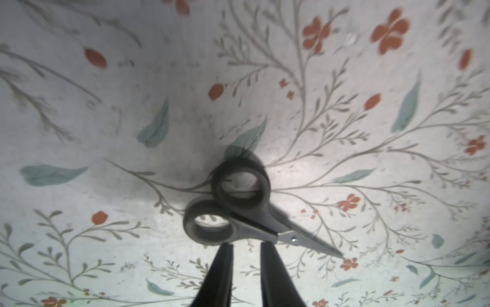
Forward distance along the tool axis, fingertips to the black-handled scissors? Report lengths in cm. 2.2
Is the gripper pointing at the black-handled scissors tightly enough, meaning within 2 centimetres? yes
